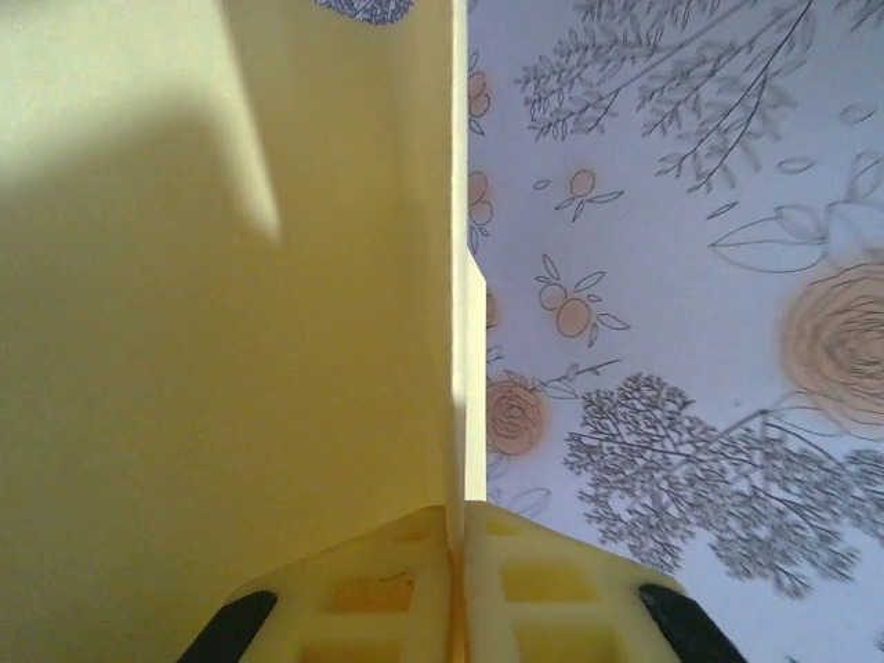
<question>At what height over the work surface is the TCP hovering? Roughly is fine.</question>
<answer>approximately 87 millimetres</answer>
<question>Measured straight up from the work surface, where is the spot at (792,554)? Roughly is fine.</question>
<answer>approximately 0 millimetres</answer>
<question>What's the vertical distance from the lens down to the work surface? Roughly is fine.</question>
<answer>approximately 159 millimetres</answer>
